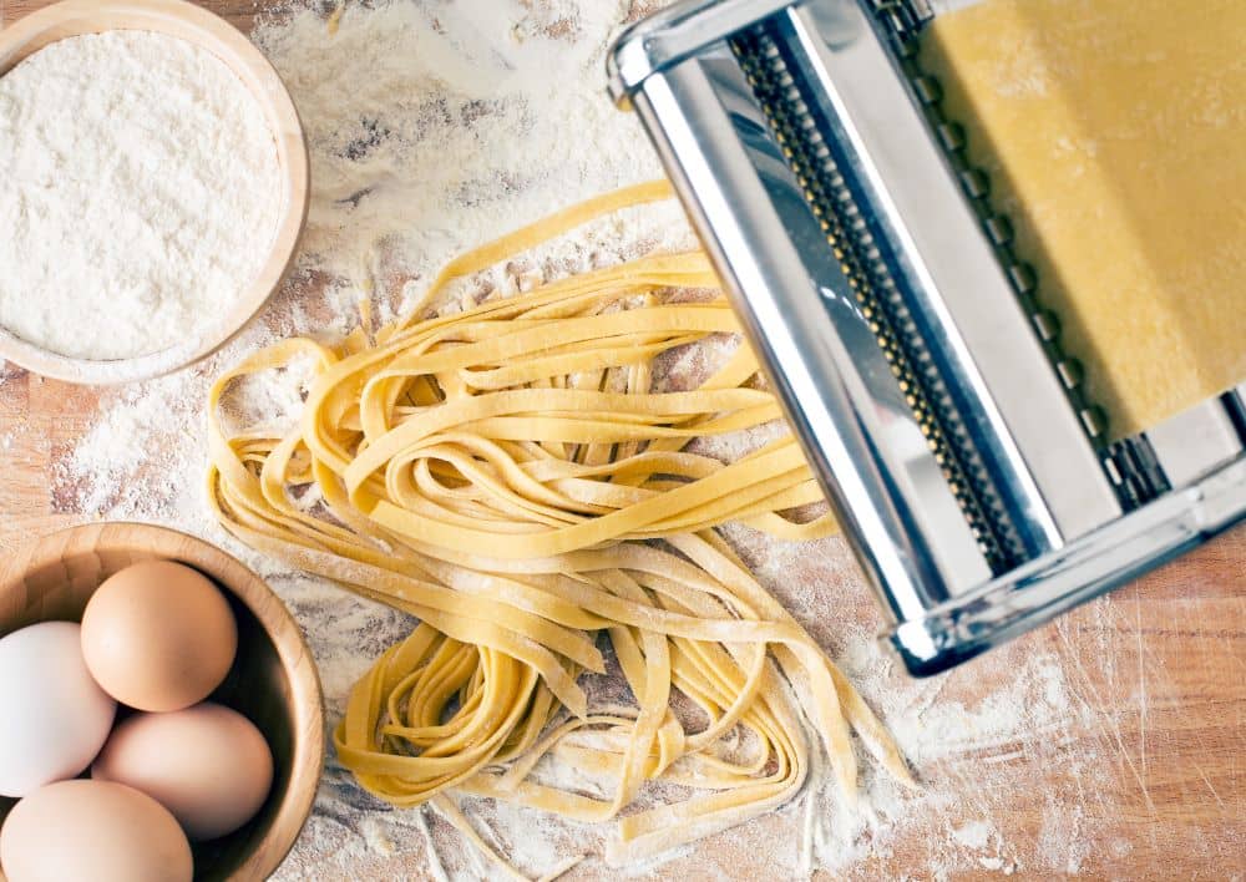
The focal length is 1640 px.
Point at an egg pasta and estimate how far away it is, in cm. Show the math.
Pixel: (552, 548)
Edges: (363, 334), (781, 802)
Size in pixels = √((781 - 363)² + (802 - 334)²) = 627 px
Physical size ≈ 20.9 cm
Distance from the camera = focal length × physical size / size in pixels = 1640 × 20.9 / 627 = 54.7 cm
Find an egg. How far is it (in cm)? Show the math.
Pixel: (193, 765)
Edges: (106, 744), (271, 785)
Size in pixels = √((271 - 106)² + (785 - 744)²) = 170 px
Physical size ≈ 5.0 cm
Distance from the camera = focal length × physical size / size in pixels = 1640 × 5.0 / 170 = 48.2 cm
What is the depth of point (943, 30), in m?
0.420
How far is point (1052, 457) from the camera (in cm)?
40.9
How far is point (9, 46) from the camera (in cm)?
51.8
